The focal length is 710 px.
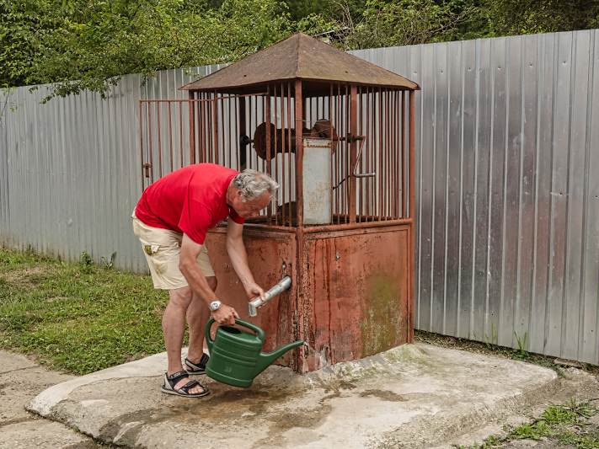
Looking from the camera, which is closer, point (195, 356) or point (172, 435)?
point (172, 435)

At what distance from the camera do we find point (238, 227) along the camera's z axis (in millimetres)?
4373

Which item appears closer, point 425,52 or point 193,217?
point 193,217

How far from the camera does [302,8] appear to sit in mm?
21407

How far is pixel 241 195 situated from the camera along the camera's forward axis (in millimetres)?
3997

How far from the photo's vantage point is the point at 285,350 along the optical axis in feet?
13.7

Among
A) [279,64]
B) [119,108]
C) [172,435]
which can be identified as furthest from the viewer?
[119,108]

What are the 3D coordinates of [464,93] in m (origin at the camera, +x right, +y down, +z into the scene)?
(1.22, -0.97, 5.23)

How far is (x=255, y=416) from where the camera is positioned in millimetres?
3892

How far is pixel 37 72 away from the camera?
909cm

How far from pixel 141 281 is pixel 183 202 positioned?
3.65 meters

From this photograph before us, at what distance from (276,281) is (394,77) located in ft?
5.18

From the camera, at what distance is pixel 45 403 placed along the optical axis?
4346mm

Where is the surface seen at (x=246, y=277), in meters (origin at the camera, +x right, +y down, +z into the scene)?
(-0.33, 0.33, 4.36)

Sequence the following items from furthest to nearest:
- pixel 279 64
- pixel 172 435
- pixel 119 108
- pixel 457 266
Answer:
pixel 119 108
pixel 457 266
pixel 279 64
pixel 172 435

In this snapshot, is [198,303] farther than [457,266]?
No

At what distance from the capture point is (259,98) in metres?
6.33

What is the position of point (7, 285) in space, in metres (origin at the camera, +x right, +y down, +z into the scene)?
(-3.25, 0.68, 7.92)

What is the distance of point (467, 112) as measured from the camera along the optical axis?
522 cm

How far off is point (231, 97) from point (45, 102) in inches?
201

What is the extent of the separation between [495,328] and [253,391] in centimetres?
197

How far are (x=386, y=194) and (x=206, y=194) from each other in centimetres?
190

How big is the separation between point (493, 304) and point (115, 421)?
2801 millimetres
